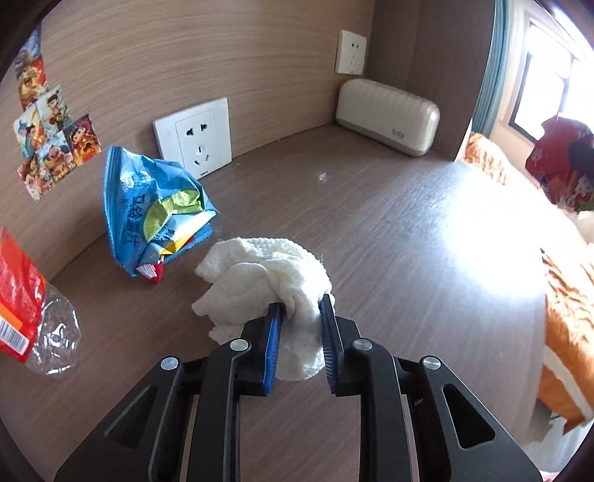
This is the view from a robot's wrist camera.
(1) Not the pixel distance, the real one: how far is the white tissue at (267, 282) from the blue snack bag at (156, 211), in centimetres? Just the number.
Solution: 9.2
(2) How far does the camera sit from the desk at (408, 241), in centimetres? Just the number.
Solution: 19.4
(3) nearer the camera? the beige tissue box at (388, 117) or the blue snack bag at (156, 211)
Solution: blue snack bag
